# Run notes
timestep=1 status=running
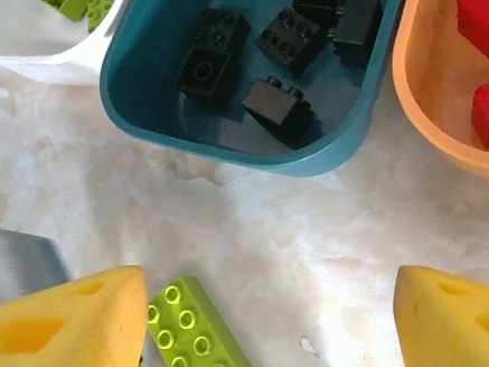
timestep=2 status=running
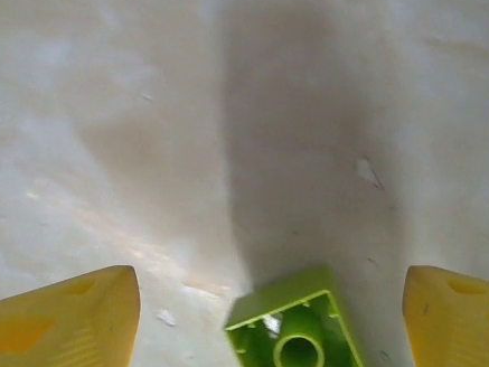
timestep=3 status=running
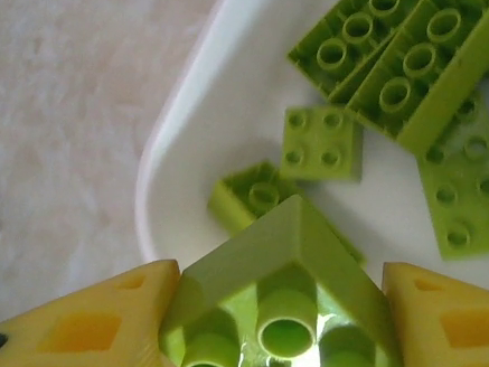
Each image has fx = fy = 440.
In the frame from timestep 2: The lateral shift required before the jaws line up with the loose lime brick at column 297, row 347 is 0.7 cm right.
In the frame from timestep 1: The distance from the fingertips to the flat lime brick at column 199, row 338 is 16.0 cm.
